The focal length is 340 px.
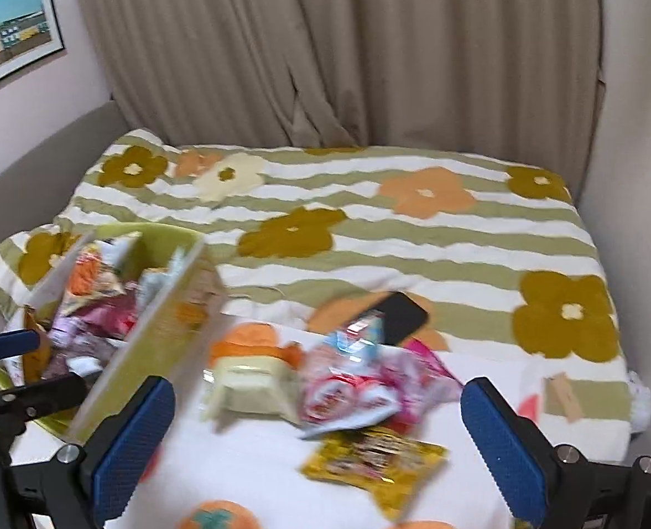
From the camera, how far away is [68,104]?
1.110 metres

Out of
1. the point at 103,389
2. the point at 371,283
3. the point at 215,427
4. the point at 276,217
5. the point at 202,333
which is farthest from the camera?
the point at 276,217

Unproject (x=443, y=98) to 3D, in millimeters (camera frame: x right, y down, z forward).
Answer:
(432, -609, 1084)

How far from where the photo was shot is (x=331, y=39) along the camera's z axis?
1.051 m

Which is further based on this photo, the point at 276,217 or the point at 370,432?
the point at 276,217

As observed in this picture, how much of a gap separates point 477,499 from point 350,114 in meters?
1.265

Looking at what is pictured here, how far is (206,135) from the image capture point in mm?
1499

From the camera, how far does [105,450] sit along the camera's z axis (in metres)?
0.067

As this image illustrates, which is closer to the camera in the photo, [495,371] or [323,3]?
[495,371]

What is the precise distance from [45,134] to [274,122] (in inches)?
41.63

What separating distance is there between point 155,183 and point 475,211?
1.111m

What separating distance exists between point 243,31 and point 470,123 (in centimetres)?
93.5

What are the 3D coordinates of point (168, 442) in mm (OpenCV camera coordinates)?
(-181, 204, 323)

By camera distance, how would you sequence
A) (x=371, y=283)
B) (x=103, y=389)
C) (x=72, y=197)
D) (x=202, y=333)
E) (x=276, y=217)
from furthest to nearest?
(x=72, y=197) → (x=276, y=217) → (x=371, y=283) → (x=202, y=333) → (x=103, y=389)

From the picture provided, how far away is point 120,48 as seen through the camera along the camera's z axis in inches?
45.85

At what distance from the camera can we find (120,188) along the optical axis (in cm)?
109.6

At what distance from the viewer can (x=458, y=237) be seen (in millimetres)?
791

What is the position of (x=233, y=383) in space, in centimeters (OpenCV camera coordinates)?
(-9.1, 11.8, 31.5)

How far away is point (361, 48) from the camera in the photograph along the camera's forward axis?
1.058 m

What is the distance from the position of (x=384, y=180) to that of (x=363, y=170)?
9.5cm

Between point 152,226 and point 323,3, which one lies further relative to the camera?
point 323,3

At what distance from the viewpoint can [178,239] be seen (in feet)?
1.415

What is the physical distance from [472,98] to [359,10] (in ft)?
1.702
